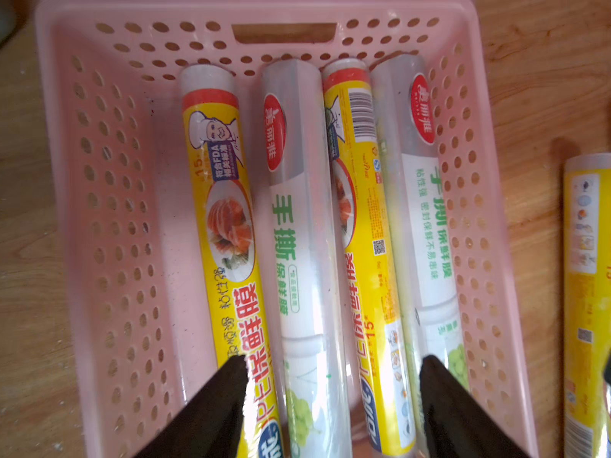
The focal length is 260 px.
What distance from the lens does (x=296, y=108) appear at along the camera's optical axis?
17.9 cm

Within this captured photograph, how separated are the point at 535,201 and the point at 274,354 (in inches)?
11.69

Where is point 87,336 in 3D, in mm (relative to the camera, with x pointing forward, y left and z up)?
(143, 110, -51)

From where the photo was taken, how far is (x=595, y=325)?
0.729 feet

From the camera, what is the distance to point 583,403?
0.229m

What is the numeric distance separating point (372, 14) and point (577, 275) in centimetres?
29.7

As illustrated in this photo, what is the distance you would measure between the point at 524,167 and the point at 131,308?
0.365 m

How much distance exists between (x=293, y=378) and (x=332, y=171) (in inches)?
5.82

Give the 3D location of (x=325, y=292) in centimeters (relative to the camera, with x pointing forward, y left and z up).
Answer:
(18.1, -1.5, -4.1)

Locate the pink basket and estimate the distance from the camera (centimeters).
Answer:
(109, 197), 16.8 centimeters

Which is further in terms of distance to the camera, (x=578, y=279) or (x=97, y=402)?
(x=578, y=279)

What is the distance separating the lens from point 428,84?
0.195 metres

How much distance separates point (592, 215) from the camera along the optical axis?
22.4 centimetres

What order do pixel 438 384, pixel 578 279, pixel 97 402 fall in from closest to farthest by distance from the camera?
pixel 438 384 → pixel 97 402 → pixel 578 279

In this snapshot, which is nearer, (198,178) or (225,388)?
(225,388)

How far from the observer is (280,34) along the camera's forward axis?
0.570 feet

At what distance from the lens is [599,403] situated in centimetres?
22.2

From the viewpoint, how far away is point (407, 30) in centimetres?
17.6
